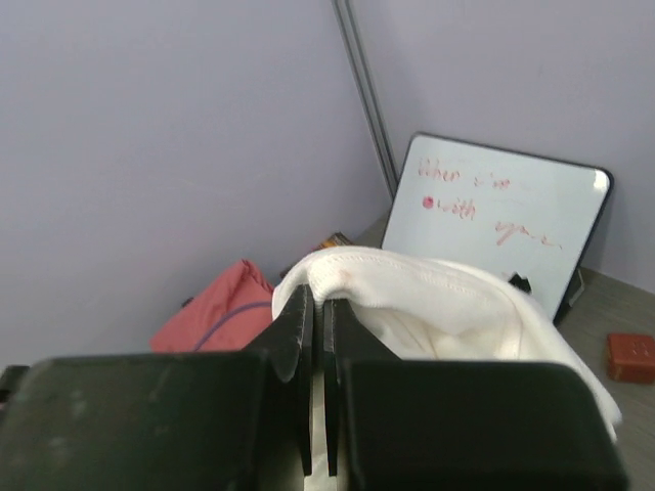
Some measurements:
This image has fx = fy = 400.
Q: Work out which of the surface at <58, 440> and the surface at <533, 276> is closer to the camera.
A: The surface at <58, 440>
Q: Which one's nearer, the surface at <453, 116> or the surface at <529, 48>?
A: The surface at <529, 48>
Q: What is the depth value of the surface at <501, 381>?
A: 3.4 centimetres
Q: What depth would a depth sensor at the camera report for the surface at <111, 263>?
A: 71.8 centimetres
